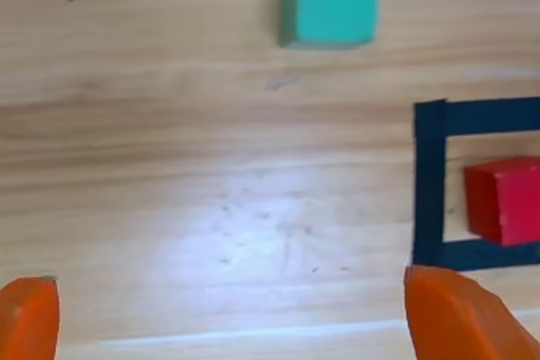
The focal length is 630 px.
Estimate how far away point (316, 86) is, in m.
0.353
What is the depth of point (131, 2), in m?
0.336
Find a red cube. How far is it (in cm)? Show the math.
Pixel: (520, 195)
Endpoints: (516, 156), (522, 242)
Apparent size = √((522 - 516)² + (242 - 156)²) = 86 px
Physical size ≈ 4.9 cm
Depth = focal length × physical size / apparent size = 630 × 4.9 / 86 = 35.9 cm
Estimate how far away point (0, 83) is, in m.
0.340
